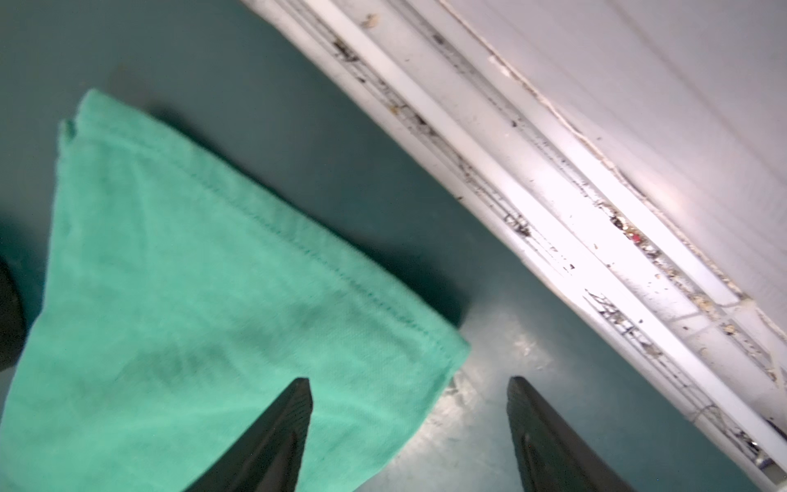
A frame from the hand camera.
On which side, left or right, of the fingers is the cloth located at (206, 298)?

left

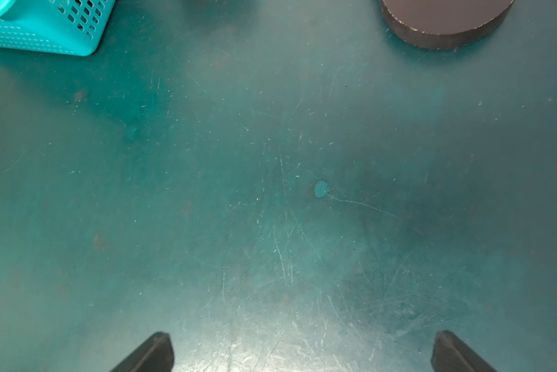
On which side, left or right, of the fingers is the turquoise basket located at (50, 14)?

left

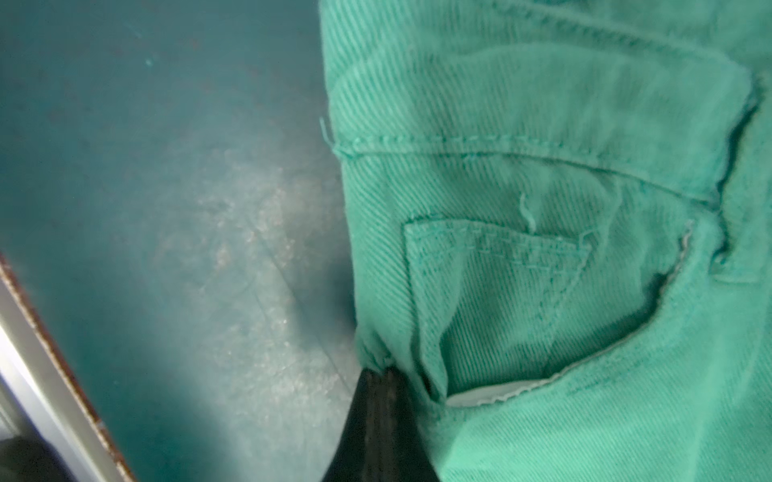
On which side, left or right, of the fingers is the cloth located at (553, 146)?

right

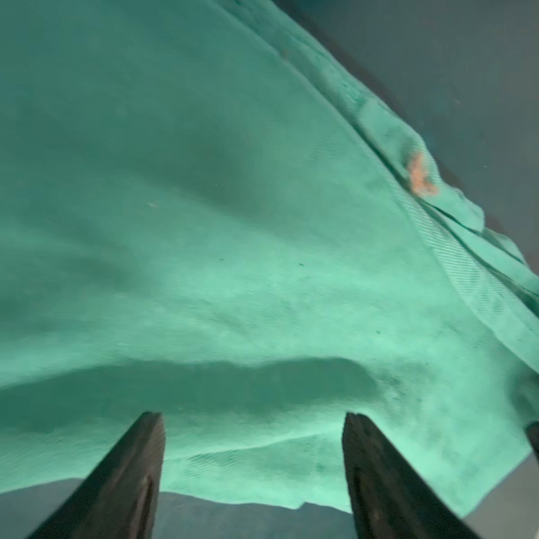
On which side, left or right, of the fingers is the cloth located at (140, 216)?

left

